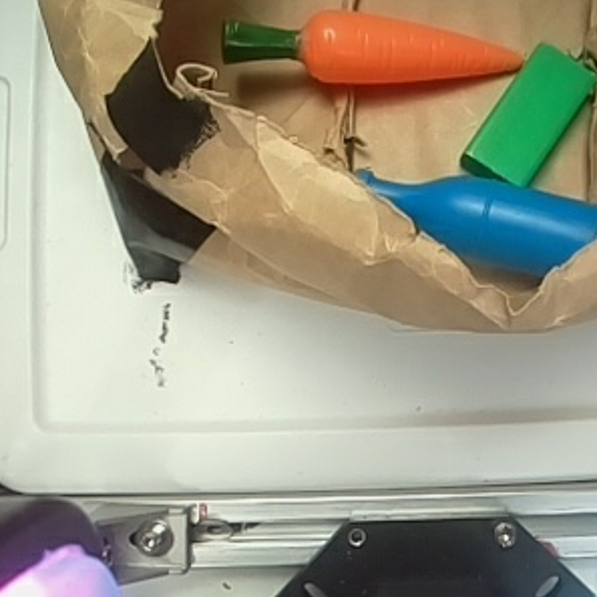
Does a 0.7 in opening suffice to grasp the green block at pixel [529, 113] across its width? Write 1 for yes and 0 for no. 0
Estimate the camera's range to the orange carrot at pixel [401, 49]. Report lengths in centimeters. about 27.1 cm
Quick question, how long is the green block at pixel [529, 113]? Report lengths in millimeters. about 64 mm
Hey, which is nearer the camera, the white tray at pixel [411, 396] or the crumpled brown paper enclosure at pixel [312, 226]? the crumpled brown paper enclosure
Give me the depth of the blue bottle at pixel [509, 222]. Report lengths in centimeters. about 25.9 cm
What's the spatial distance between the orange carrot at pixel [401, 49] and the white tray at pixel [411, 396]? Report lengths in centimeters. about 14.7 cm
